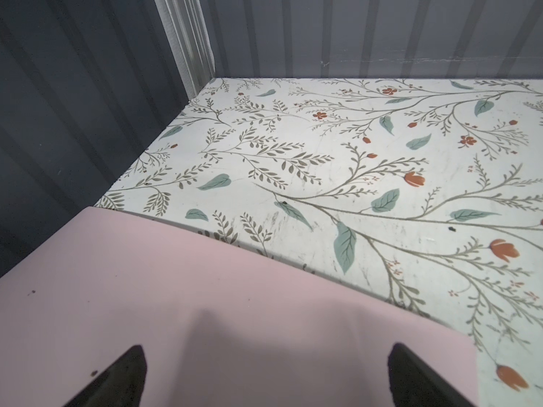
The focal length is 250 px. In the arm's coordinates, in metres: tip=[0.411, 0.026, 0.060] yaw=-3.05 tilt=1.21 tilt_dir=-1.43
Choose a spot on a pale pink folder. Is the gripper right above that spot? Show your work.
Pale pink folder: at (267, 346)
Spot straight below the gripper: (274, 383)
Offset right in the picture ≈ -0.004 m
Offset up in the picture ≈ 0.016 m
Picture right, in the arm's axes = (cos(yaw), sin(yaw)) = (cos(-3.05), sin(-3.05)) = (-0.996, -0.091)
Picture up, in the arm's axes = (-sin(yaw), cos(yaw)) = (0.091, -0.996)
Move = offset right × picture right + offset up × picture up = -0.004 × (-0.996, -0.091) + 0.016 × (0.091, -0.996) = (0.005, -0.016) m
New position = tip + move = (0.411, 0.026) + (0.005, -0.016) = (0.416, 0.010) m
Distance to move = √(0.005² + (-0.016)²) = 0.017 m
Lined up (within 0.02 m)? 0.017 < 0.02, so yes
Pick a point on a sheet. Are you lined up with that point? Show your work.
Sheet: at (429, 191)
Spot straight below the gripper: (274, 383)
Offset right in the picture ≈ 0.127 m
Offset up in the picture ≈ 0.119 m
Picture right, in the arm's axes = (cos(yaw), sin(yaw)) = (cos(-3.05), sin(-3.05)) = (-0.996, -0.091)
Picture up, in the arm's axes = (-sin(yaw), cos(yaw)) = (0.091, -0.996)
Move = offset right × picture right + offset up × picture up = 0.127 × (-0.996, -0.091) + 0.119 × (0.091, -0.996) = (-0.116, -0.130) m
New position = tip + move = (0.411, 0.026) + (-0.116, -0.130) = (0.295, -0.104) m
Distance to move = √((-0.116)² + (-0.130)²) = 0.174 m
Lined up (within 0.02 m)? 0.174 ≥ 0.02, so no
